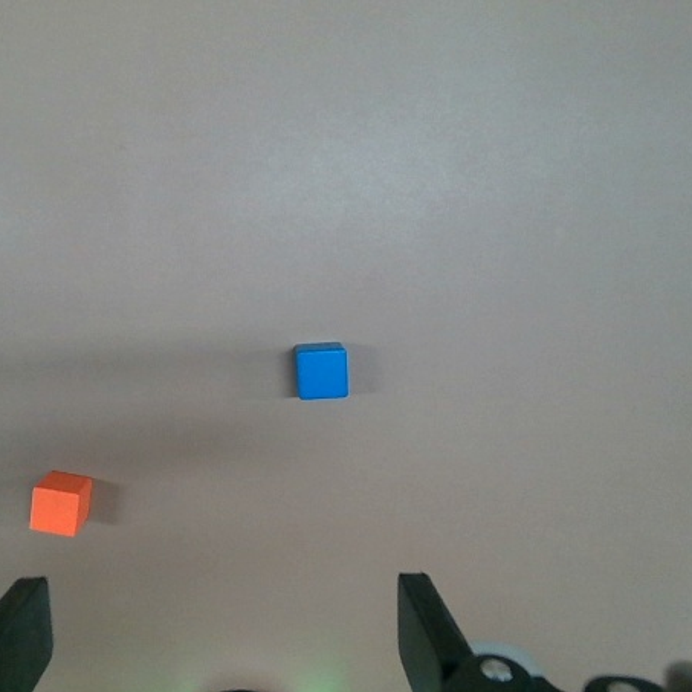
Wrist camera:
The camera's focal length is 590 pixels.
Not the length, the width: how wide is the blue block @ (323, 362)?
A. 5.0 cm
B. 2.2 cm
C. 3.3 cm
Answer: A. 5.0 cm
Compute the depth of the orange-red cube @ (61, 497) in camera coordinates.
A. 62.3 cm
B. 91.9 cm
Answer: A. 62.3 cm
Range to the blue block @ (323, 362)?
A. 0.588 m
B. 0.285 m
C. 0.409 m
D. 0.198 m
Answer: A. 0.588 m
